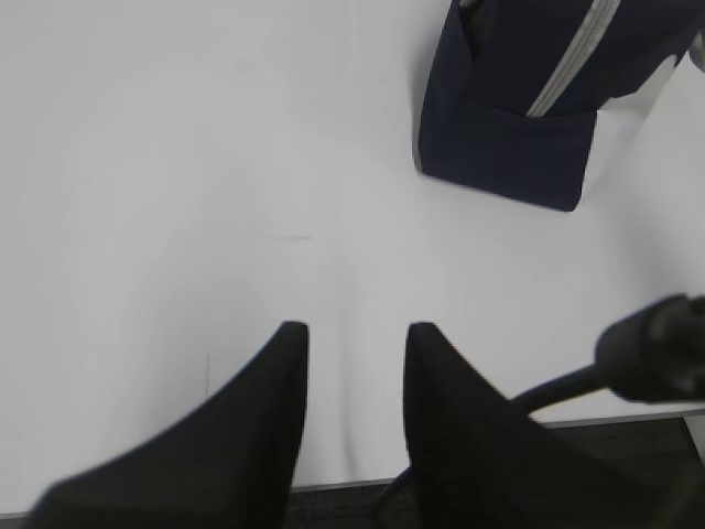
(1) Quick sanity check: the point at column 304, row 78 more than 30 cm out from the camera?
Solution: yes
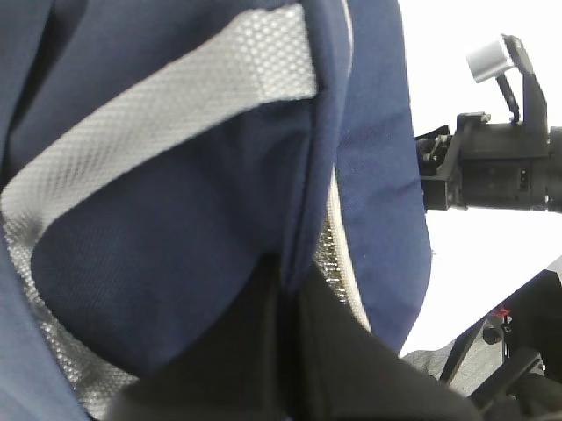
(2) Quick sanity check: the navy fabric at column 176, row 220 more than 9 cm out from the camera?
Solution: yes
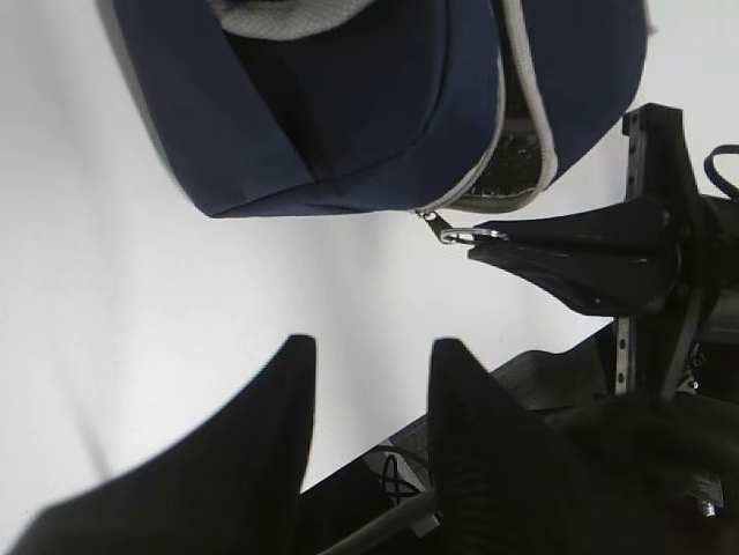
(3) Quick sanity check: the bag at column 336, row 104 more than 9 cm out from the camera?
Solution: yes
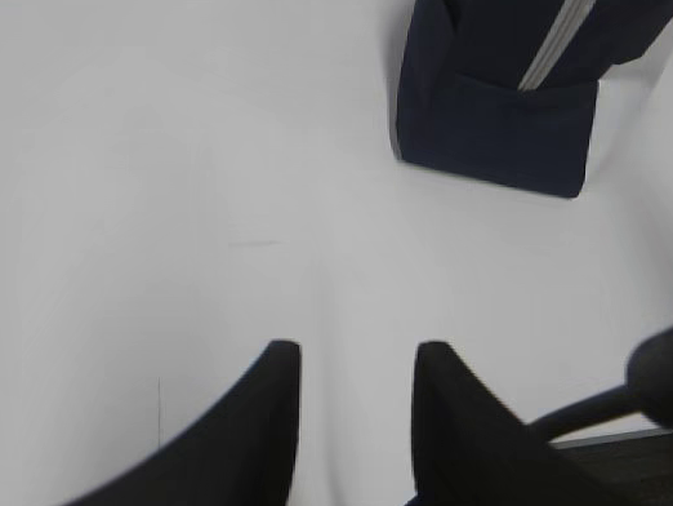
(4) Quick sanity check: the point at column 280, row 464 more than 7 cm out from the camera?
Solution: yes
